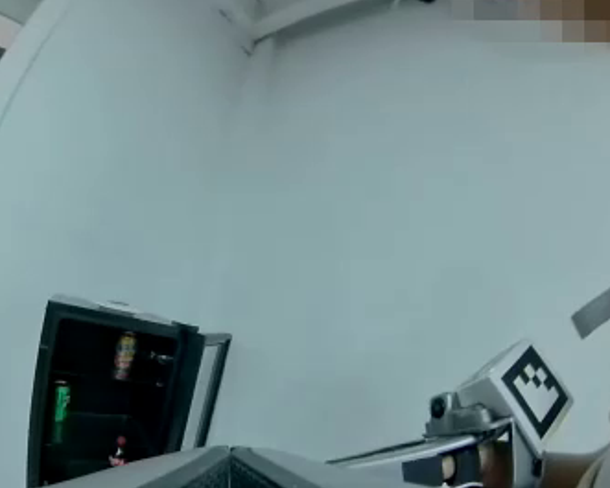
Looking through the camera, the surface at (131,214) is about 93.6 centimetres away.
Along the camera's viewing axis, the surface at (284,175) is 116.7 centimetres out.
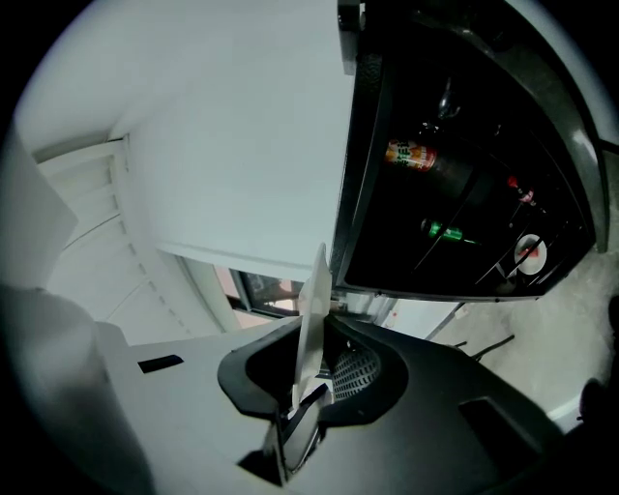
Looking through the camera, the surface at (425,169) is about 21.4 centimetres away.
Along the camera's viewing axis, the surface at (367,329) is 8.0 centimetres out.
